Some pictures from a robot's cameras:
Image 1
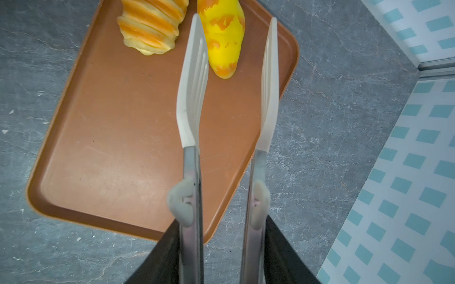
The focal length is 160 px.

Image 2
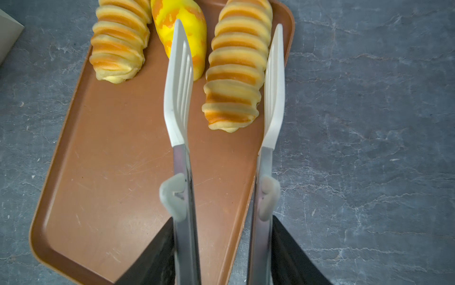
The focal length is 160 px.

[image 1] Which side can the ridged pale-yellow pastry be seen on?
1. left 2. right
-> 1. left
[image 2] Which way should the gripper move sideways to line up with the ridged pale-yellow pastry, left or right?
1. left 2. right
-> 1. left
